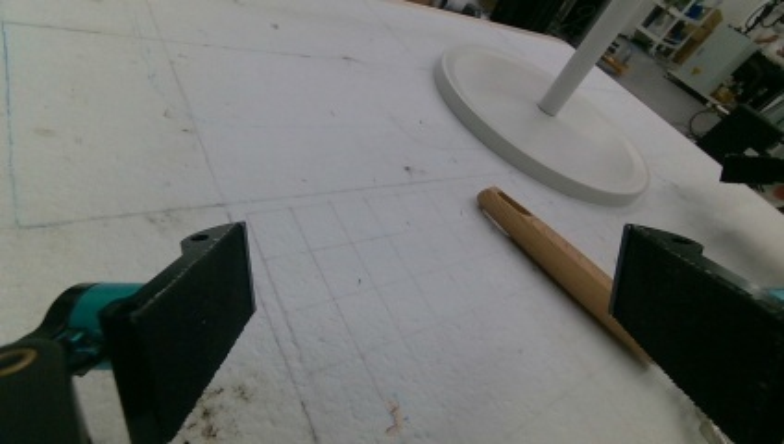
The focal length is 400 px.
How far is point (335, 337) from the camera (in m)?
0.15
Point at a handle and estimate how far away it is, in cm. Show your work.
Position in the image: (555, 258)
Endpoints: (557, 284), (583, 256)
Size in the image = √((583 - 557)² + (284 - 256)²) = 38 px
Physical size ≈ 2.0 cm
Distance = focal length × physical size / size in the image = 400 × 2.0 / 38 = 21.1 cm
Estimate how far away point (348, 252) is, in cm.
17.6
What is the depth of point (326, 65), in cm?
28.1
